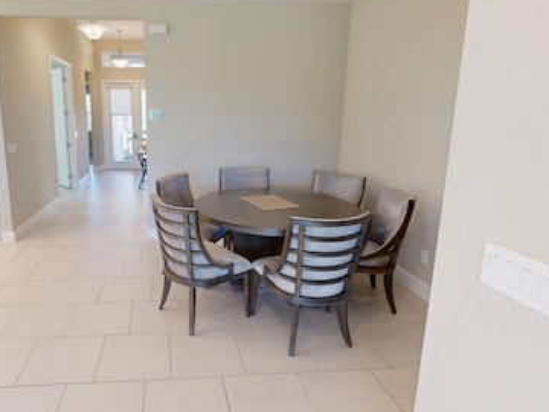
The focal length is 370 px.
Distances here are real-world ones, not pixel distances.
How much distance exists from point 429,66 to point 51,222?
4580 millimetres

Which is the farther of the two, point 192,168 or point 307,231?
point 192,168

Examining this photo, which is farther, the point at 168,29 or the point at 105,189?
the point at 105,189

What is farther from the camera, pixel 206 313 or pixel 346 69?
pixel 346 69

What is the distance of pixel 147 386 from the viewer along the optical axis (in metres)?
1.97

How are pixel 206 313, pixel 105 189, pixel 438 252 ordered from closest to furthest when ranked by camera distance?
pixel 438 252 → pixel 206 313 → pixel 105 189

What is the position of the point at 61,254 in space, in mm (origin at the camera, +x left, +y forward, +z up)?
(2230, 3547, -511)

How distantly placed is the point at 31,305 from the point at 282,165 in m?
2.95

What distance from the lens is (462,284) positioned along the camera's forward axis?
1.17m

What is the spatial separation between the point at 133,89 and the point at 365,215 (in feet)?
25.2

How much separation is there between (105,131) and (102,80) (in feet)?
4.01

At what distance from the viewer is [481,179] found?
108 centimetres

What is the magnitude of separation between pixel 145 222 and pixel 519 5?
179 inches

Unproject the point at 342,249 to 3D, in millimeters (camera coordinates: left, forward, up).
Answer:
(-350, 2294, -239)

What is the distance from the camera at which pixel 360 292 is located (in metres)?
3.40

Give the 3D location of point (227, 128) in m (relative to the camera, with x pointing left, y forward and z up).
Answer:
(0.56, 4.16, 0.88)

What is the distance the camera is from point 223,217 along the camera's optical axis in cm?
259

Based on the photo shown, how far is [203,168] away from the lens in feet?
13.7

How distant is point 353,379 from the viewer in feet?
7.52

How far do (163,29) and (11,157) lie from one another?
7.37 ft

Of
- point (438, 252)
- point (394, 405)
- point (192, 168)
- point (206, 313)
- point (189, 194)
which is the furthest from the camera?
point (192, 168)

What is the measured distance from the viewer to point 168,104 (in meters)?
3.90

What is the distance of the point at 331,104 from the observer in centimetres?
442
